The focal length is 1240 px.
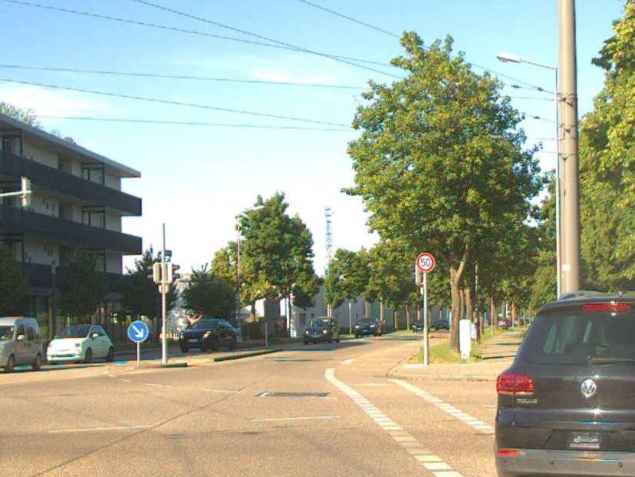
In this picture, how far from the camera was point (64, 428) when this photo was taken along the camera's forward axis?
16605 millimetres

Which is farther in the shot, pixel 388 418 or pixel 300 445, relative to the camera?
pixel 388 418

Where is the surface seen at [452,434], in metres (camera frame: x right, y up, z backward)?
(1.71, -2.36, -15.52)

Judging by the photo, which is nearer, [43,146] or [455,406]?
[455,406]

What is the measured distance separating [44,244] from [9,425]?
218 ft

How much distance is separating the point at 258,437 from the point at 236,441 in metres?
0.35

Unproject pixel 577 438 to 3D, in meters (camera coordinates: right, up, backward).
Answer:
(1.77, -1.29, -8.26)

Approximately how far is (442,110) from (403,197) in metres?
3.68

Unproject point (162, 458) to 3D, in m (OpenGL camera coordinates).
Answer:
(-1.63, -2.22, -13.25)

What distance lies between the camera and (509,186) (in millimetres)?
53231

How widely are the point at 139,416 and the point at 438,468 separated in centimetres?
744

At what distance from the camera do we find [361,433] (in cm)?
1577

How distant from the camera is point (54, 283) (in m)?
63.0

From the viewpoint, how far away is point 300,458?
13204 mm

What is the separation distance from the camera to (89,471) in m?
12.3

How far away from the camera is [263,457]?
13.2m

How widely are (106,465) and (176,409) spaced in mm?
7135

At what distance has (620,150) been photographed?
32.7 meters

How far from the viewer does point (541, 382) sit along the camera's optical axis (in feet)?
27.1

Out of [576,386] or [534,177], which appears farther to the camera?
[534,177]

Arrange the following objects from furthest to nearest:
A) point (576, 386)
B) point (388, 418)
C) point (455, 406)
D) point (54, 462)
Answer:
1. point (455, 406)
2. point (388, 418)
3. point (54, 462)
4. point (576, 386)

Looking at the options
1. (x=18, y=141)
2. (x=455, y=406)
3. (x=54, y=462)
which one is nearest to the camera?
(x=54, y=462)

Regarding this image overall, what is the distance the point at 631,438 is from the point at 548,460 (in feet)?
1.92
